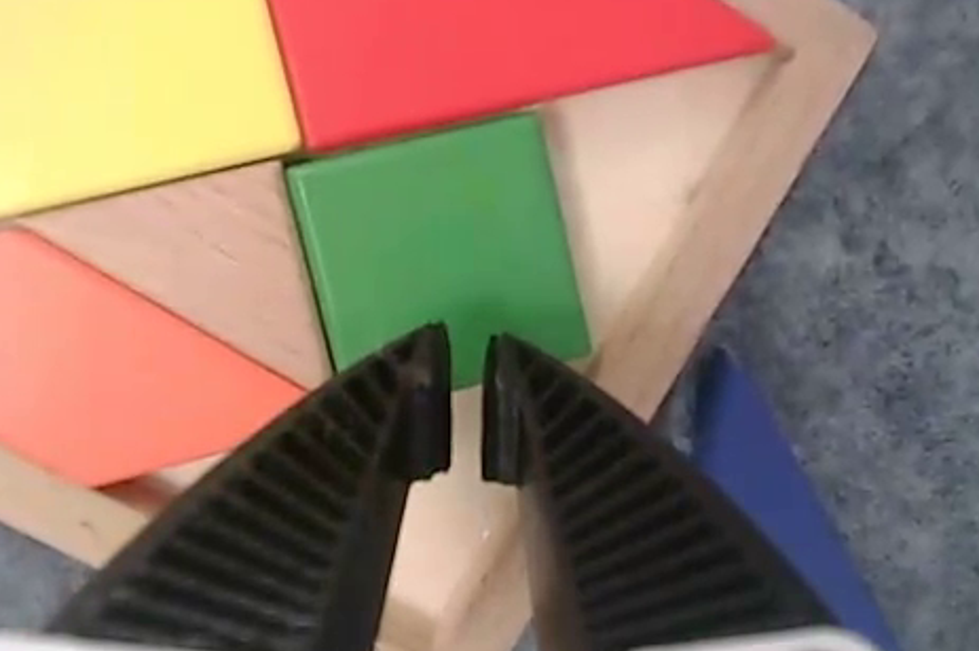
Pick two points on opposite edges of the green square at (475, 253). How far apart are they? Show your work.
Real span ≈ 3.5 cm
Edges: (313, 290), (565, 234)
Span in the image = √((565 - 313)² + (290 - 234)²) = 258 px
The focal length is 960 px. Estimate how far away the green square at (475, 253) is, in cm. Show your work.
Depth = focal length · real span / span in the image = 960 · 3.5 / 258 = 13.0 cm
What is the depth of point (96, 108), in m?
0.123
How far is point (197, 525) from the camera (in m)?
0.089
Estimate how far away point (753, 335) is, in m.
0.152
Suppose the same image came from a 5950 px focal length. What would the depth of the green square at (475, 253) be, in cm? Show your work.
Depth = focal length · real span / span in the image = 5950 · 3.5 / 258 = 80.7 cm
